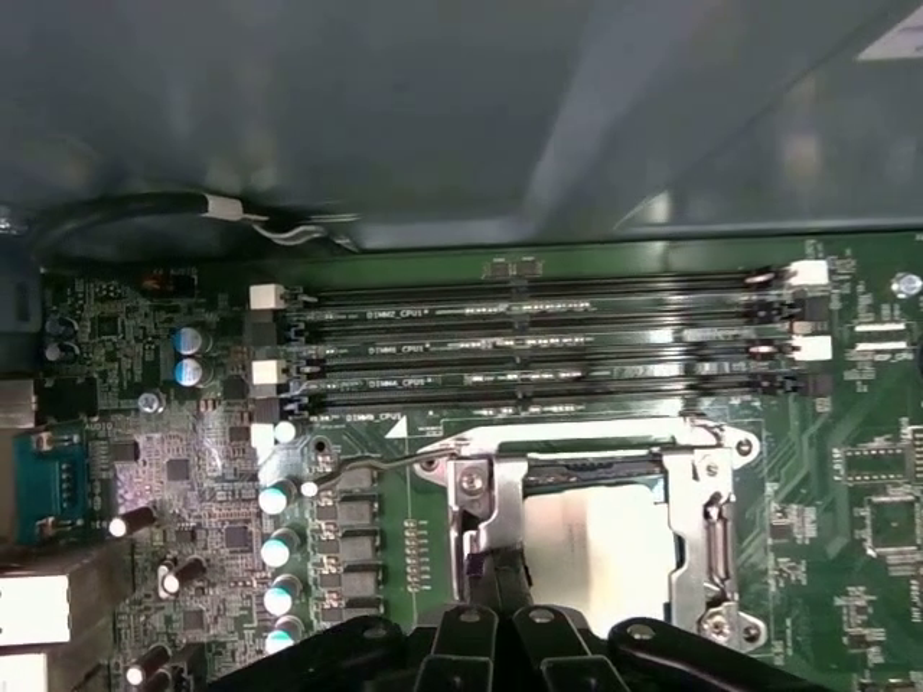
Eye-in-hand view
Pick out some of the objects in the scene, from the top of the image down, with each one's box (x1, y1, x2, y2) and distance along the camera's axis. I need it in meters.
- black cable: [29, 192, 322, 265]; 0.110 m
- green motherboard: [37, 232, 923, 691]; 0.172 m
- black memory slot: [317, 271, 754, 309]; 0.169 m
- black memory slot: [306, 309, 744, 343]; 0.169 m
- silver cylindrical capacitor: [45, 316, 78, 340]; 0.168 m
- silver cylindrical capacitor: [172, 326, 212, 356]; 0.163 m
- silver cylindrical capacitor: [43, 342, 81, 365]; 0.166 m
- black memory slot: [322, 342, 748, 378]; 0.171 m
- silver cylindrical capacitor: [175, 358, 212, 388]; 0.163 m
- black memory slot: [312, 375, 753, 414]; 0.170 m
- silver cylindrical capacitor: [274, 421, 309, 444]; 0.164 m
- silver cylindrical capacitor: [258, 479, 299, 516]; 0.163 m
- silver cylindrical capacitor: [108, 506, 156, 538]; 0.163 m
- silver cylindrical capacitor: [261, 526, 303, 568]; 0.163 m
- silver cylindrical capacitor: [162, 556, 206, 595]; 0.167 m
- silver cylindrical capacitor: [264, 574, 303, 617]; 0.163 m
- silver cylindrical capacitor: [265, 616, 304, 655]; 0.167 m
- silver cylindrical capacitor: [125, 644, 170, 686]; 0.161 m

